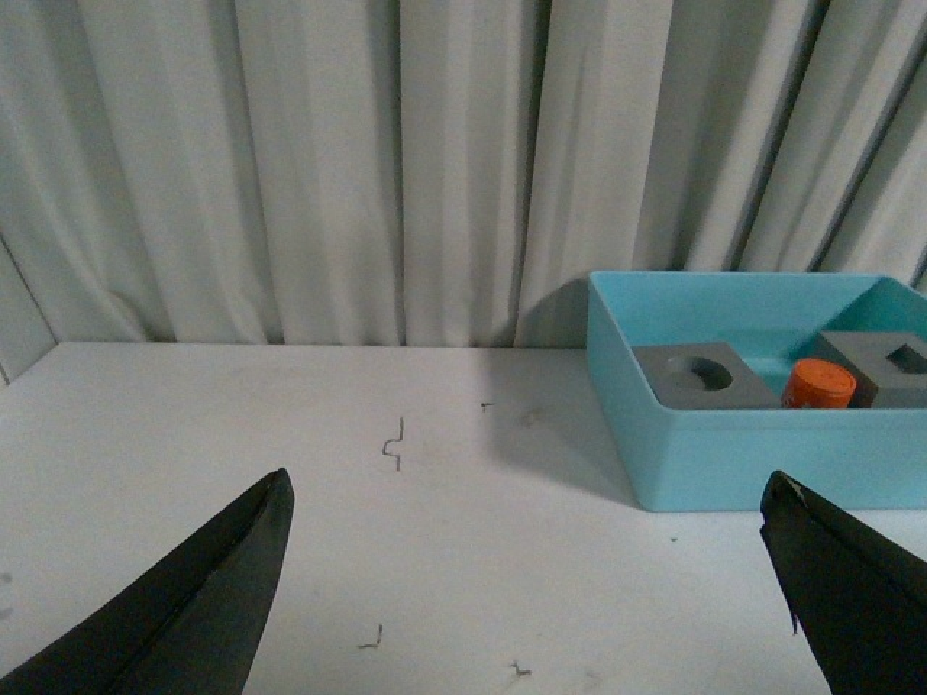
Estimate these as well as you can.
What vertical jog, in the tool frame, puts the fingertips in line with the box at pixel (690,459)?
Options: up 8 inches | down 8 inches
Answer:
down 8 inches
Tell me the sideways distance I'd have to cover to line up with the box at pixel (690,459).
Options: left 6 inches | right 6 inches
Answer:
right 6 inches
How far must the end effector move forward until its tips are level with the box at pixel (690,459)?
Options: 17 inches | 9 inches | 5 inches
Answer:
9 inches
